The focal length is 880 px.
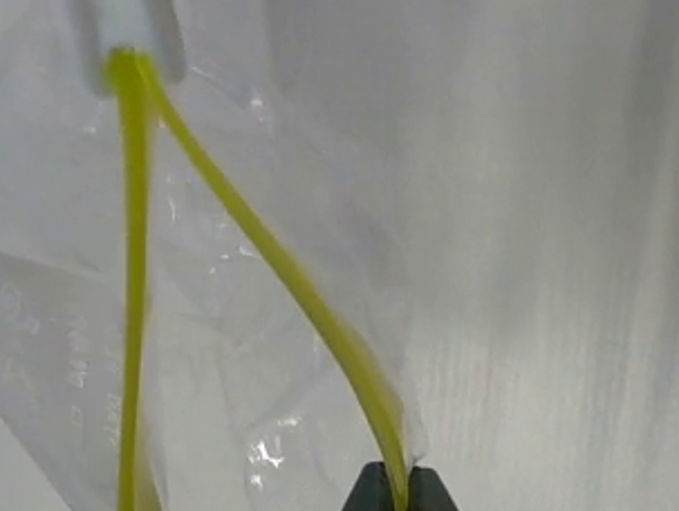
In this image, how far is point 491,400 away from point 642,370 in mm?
44

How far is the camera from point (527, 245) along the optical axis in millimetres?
231

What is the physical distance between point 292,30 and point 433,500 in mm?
163

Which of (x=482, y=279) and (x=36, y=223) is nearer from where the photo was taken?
(x=482, y=279)

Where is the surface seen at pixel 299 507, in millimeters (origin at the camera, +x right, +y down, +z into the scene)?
(-13, 84, 287)

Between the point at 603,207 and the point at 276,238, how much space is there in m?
0.097

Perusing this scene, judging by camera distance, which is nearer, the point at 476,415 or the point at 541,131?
the point at 541,131

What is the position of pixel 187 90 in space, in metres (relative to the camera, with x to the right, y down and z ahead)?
(-0.044, -0.047, 0.270)

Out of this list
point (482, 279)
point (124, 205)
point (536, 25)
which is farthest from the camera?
point (124, 205)

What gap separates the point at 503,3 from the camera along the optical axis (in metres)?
0.221

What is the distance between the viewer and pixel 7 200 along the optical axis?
0.297 meters

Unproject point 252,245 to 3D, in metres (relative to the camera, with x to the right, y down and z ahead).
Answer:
(-0.026, -0.002, 0.272)

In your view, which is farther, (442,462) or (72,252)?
(72,252)

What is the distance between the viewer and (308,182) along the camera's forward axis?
25.8 centimetres

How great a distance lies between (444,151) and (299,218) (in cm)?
5.0

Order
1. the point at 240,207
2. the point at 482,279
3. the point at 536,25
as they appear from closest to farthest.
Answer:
the point at 536,25, the point at 482,279, the point at 240,207

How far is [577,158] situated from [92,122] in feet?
0.492

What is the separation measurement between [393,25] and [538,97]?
0.043m

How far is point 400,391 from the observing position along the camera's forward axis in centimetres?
25.7

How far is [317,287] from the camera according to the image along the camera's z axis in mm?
264

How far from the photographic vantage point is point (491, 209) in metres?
0.233

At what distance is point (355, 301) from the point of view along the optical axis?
259 millimetres

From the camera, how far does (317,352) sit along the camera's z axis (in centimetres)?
27.1
